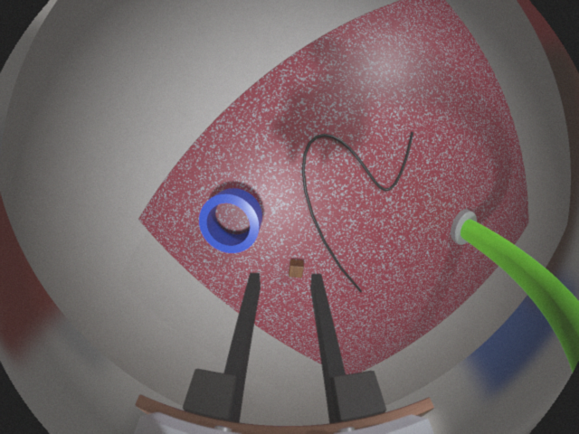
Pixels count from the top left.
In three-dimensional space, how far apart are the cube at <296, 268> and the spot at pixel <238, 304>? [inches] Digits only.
7.3

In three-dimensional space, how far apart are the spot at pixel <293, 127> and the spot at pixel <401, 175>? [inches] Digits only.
8.8

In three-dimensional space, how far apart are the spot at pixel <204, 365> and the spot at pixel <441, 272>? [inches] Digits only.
91.2

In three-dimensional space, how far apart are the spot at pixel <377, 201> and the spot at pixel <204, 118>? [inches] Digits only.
37.2

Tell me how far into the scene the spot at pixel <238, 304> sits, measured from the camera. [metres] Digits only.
0.439

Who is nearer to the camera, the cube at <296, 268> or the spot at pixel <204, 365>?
cube at <296, 268>

